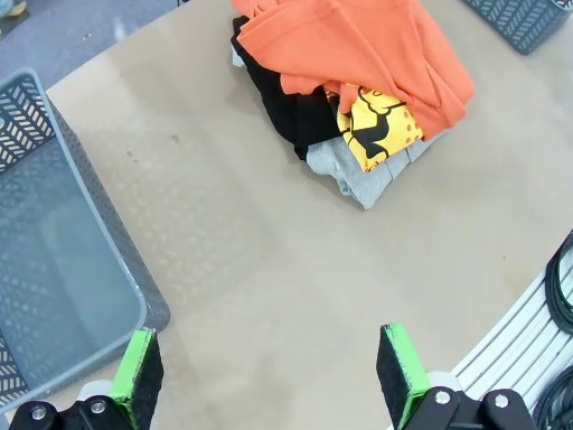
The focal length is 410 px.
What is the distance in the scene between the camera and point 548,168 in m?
0.479

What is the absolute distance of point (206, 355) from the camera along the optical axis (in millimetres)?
399

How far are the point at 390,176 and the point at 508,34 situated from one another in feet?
1.135

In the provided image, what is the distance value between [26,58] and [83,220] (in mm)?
1640

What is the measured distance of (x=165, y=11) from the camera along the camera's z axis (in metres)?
1.606

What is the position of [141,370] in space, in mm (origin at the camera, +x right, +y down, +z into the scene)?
(-42, 46, 108)

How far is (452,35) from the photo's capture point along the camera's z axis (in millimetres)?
530

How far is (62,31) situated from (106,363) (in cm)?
178.6

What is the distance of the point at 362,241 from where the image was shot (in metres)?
0.439

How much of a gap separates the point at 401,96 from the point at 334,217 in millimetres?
154

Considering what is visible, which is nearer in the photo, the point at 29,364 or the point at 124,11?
the point at 29,364

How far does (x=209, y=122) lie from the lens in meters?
0.471

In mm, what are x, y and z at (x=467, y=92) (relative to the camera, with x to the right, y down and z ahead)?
(189, -125, 379)

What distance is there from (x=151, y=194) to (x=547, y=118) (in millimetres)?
559

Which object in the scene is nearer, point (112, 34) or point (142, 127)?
point (142, 127)

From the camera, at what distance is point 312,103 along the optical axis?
38.9 cm

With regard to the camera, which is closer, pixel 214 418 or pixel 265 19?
pixel 265 19

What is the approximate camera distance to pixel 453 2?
552 millimetres

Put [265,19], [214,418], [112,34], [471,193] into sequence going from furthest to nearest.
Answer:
[112,34]
[471,193]
[214,418]
[265,19]

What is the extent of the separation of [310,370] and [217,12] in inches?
18.94

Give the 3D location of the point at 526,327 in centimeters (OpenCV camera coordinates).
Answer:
(39.2, 18.2, 56.0)

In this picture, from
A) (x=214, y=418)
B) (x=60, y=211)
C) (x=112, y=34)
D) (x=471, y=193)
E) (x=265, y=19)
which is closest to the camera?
(x=265, y=19)

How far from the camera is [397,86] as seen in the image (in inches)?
14.01
